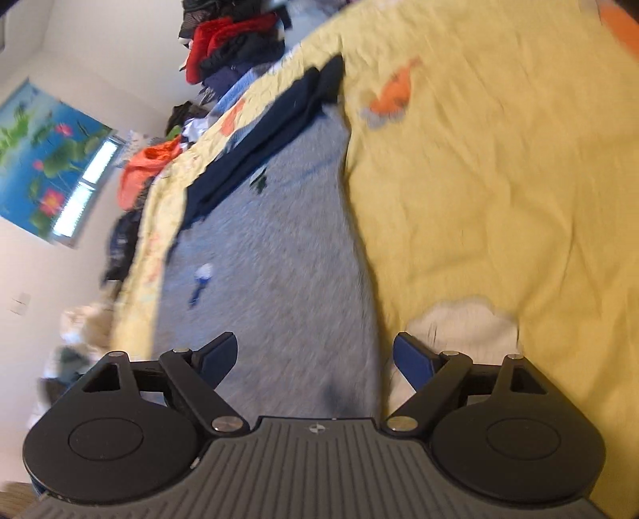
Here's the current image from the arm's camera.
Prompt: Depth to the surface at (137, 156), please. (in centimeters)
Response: 102.5cm

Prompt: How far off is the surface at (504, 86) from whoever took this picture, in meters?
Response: 0.146m

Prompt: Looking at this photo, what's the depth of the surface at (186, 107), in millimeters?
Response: 2354mm

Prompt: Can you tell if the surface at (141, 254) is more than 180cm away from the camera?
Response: No

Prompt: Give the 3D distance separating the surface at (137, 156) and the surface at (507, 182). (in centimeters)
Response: 130.4cm

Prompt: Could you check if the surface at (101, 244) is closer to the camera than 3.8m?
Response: Yes

